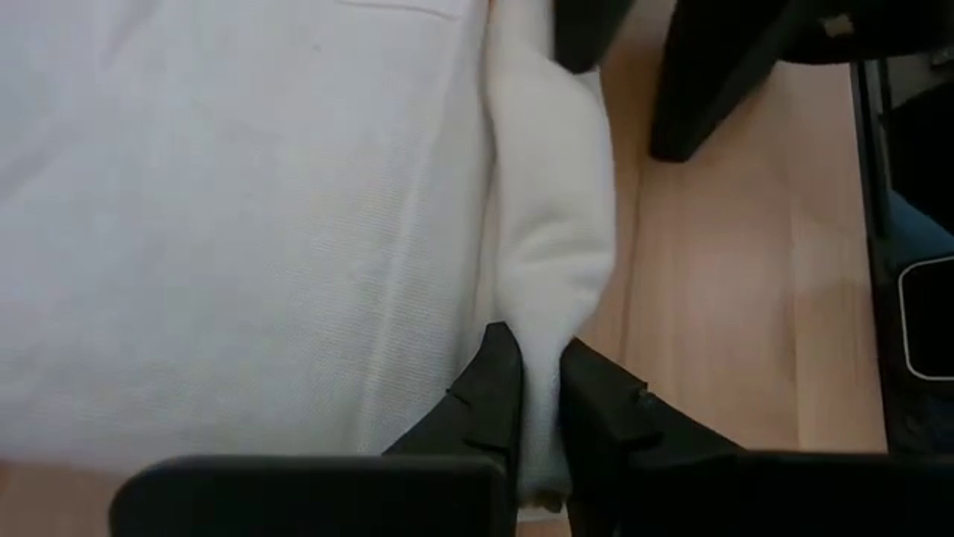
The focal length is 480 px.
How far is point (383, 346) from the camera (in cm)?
10.5
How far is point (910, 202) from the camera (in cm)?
16.3
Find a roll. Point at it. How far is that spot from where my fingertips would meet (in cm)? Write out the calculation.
Where the fingertips would meet: at (525, 359), depth ≈ 11.0 cm
Roll: at (544, 319), depth ≈ 9.3 cm
Forward = object depth − fingertip depth = 9.3 − 11.0 = -1.7 cm
Right of the fingertips ≈ 0.2 cm
Down from the fingertips ≈ -1.0 cm
Total distance = √(forward² + right² + down²) = √((-1.7)² + 0.2² + (-1.0)²) = 2.0 cm
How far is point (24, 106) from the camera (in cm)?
10.4
